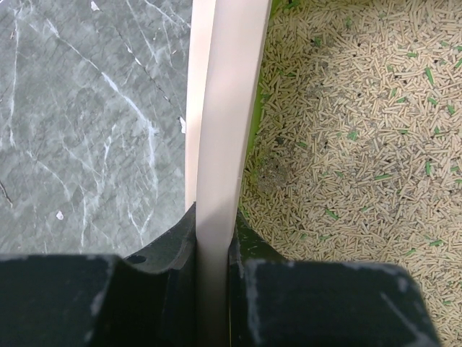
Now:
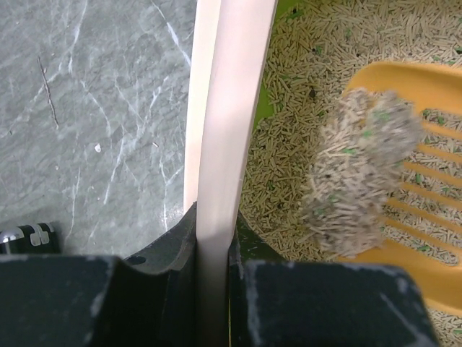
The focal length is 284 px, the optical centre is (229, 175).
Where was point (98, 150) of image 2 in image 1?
[60, 217]
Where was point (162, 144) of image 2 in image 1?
[126, 194]
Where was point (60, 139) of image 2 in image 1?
[17, 217]
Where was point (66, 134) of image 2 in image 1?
[23, 210]
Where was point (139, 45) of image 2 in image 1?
[79, 101]
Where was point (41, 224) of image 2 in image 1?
hidden
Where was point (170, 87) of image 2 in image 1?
[119, 134]
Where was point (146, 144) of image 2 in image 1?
[110, 198]
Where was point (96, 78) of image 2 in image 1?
[42, 144]
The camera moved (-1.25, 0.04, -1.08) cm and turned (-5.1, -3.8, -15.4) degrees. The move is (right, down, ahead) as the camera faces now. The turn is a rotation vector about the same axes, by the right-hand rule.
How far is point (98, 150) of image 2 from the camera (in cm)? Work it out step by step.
Same point in image 1: (60, 217)
Lens distortion: small
With the camera's turn undone = (60, 217) rotated by (5.1, 3.8, 15.4) degrees = (83, 149)
Shift in x = 83 - 98 = -15 px
Pixels from centre = 83 - 229 = -146 px
Depth = (focal length * move right - pixels from centre * move ahead) / shift = (284 * (-1.25) - (-146) * (-1.08)) / (-15) = (-355 - 157.68) / (-15) = -512.68 / (-15) = 34.2 cm
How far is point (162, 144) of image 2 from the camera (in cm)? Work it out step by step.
Same point in image 1: (126, 194)
Lens distortion: small
With the camera's turn undone = (126, 194) rotated by (5.1, 3.8, 15.4) degrees = (148, 144)
Shift in x = 148 - 162 = -14 px
Pixels from centre = 148 - 229 = -81 px
Depth = (focal length * move right - pixels from centre * move ahead) / shift = (284 * (-1.25) - (-81) * (-1.08)) / (-14) = (-355 - 87.48) / (-14) = -442.48 / (-14) = 31.6 cm
